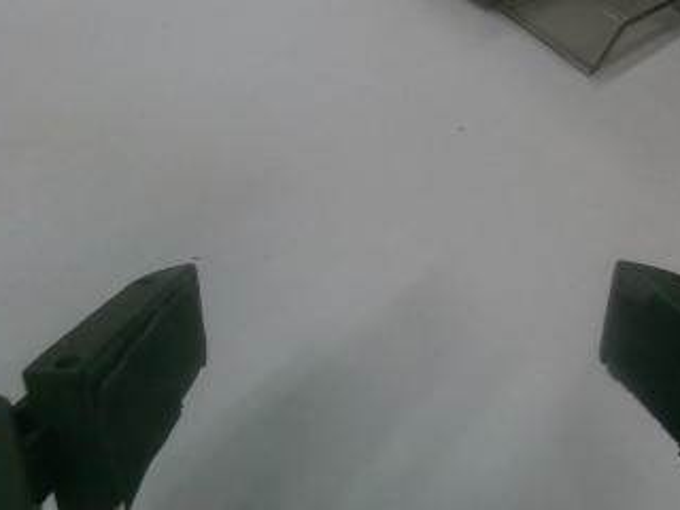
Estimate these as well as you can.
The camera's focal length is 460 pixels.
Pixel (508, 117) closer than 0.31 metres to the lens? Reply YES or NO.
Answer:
YES
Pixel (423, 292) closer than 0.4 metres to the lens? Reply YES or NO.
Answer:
YES
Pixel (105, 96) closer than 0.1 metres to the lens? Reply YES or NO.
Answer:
NO
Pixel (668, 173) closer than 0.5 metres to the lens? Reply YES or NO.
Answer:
YES
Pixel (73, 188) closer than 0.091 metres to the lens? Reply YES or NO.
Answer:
NO
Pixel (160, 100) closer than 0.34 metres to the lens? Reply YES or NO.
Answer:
YES
